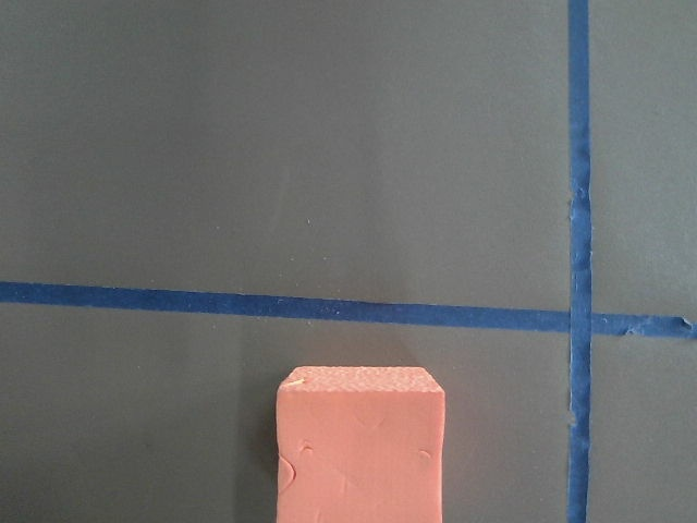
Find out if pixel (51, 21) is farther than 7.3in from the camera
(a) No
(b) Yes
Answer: (b) Yes
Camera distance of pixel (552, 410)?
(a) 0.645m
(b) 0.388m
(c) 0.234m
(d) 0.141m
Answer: (c) 0.234m
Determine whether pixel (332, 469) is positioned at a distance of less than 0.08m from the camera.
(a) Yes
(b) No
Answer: (b) No
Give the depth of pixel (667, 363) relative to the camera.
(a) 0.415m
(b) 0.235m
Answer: (b) 0.235m
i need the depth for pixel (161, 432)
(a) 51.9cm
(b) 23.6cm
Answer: (b) 23.6cm
